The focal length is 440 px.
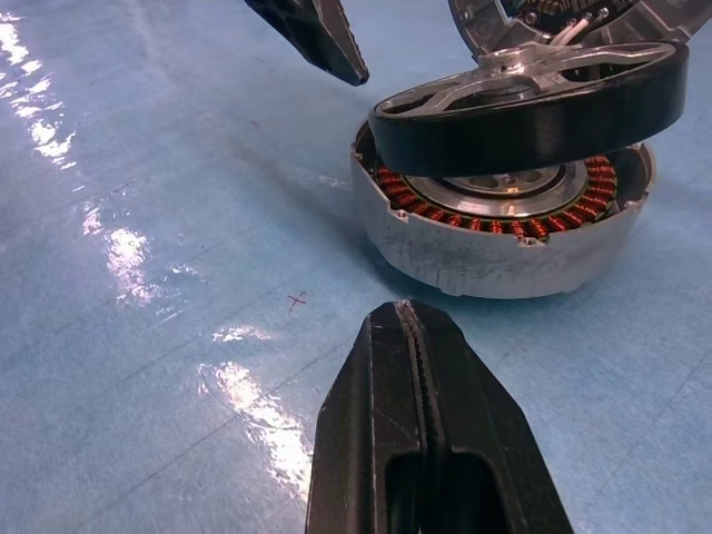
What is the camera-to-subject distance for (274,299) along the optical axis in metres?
0.154

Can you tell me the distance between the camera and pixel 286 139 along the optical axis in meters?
0.230

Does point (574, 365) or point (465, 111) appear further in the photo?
point (574, 365)

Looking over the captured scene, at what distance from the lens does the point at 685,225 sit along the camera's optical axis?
164mm

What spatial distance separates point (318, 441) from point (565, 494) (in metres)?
0.076

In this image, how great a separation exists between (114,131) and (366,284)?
19.2cm

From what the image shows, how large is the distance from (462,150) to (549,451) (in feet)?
0.261

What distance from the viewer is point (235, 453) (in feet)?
0.385

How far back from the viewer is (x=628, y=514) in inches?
3.97

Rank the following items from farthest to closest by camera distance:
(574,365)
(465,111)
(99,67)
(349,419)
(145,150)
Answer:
(99,67) > (145,150) > (574,365) > (465,111) > (349,419)

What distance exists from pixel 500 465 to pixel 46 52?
17.84 inches

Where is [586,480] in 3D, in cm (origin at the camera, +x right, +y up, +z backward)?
(5.9, -5.3, -10.7)

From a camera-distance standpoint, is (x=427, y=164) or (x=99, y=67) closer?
(x=427, y=164)

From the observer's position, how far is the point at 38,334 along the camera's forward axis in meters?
0.152

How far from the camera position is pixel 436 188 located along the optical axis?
0.468ft

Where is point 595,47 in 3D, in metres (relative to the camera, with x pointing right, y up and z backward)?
(0.081, 0.073, -0.143)

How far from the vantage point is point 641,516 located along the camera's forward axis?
0.100 metres

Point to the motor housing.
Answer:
(490, 254)
